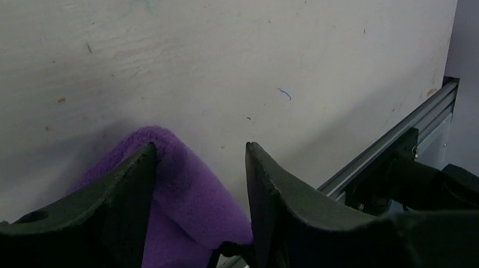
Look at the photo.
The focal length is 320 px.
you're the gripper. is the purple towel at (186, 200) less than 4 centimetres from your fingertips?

No

